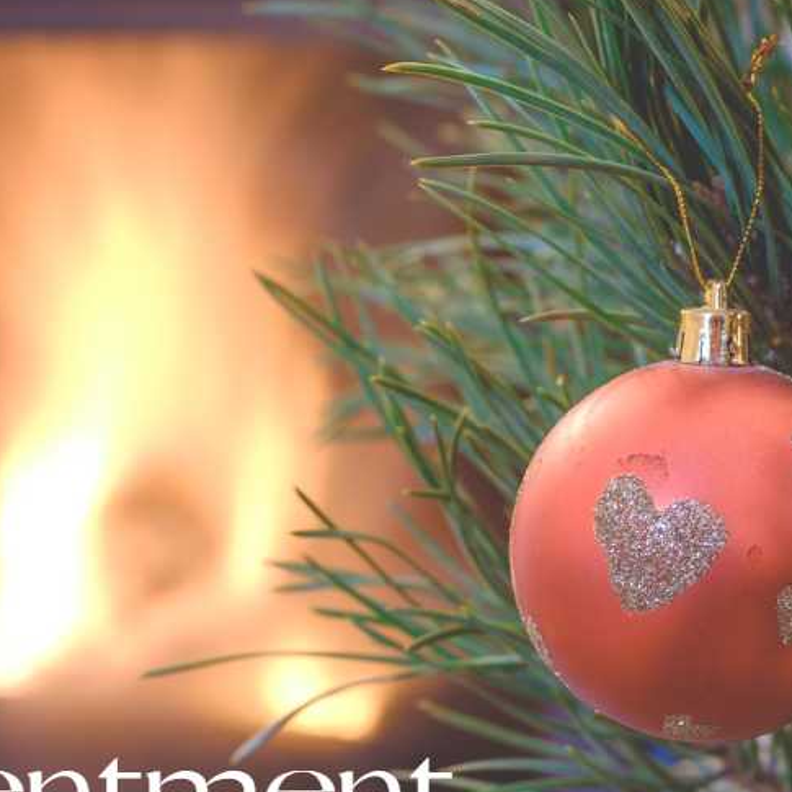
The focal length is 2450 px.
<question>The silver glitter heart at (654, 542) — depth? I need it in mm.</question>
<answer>375 mm</answer>
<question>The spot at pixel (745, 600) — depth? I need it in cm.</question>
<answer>37.4 cm</answer>
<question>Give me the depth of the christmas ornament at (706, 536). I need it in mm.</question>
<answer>374 mm</answer>
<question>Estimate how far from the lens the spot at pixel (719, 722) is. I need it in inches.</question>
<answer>15.2 in</answer>
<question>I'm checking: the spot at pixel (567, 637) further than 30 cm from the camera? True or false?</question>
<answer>true</answer>
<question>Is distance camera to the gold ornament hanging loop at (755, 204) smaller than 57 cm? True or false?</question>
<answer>true</answer>
